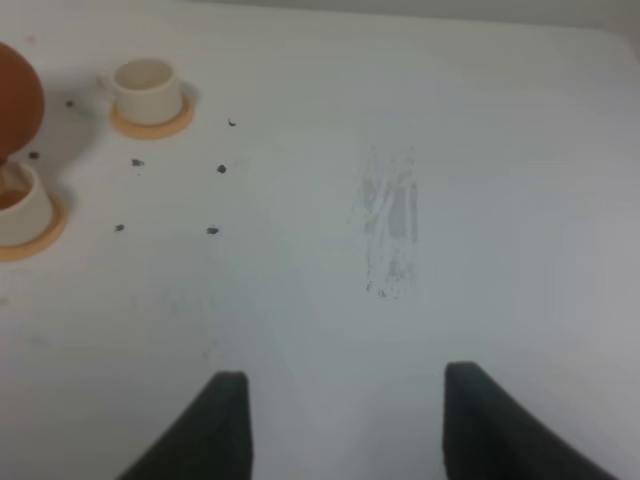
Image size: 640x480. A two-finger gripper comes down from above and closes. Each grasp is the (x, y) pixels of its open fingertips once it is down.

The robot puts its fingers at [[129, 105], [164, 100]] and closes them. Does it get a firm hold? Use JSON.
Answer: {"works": false, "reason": "too_narrow"}

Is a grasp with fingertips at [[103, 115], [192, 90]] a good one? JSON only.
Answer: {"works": true}

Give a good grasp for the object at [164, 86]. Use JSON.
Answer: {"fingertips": [[97, 110], [194, 95]]}

